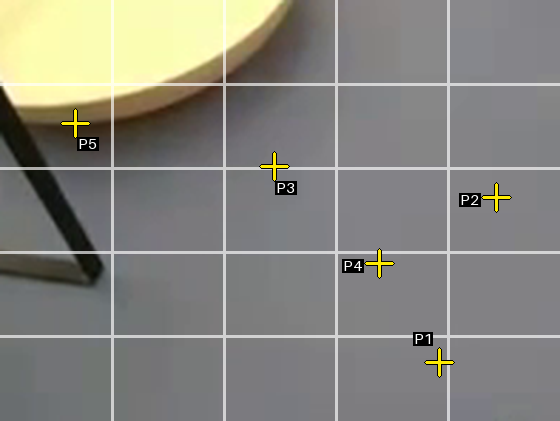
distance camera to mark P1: 34 centimeters
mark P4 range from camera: 38 centimeters
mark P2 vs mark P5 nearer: mark P2
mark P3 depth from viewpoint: 44 centimeters
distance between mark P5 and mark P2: 22 centimeters
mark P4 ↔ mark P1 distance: 6 centimeters
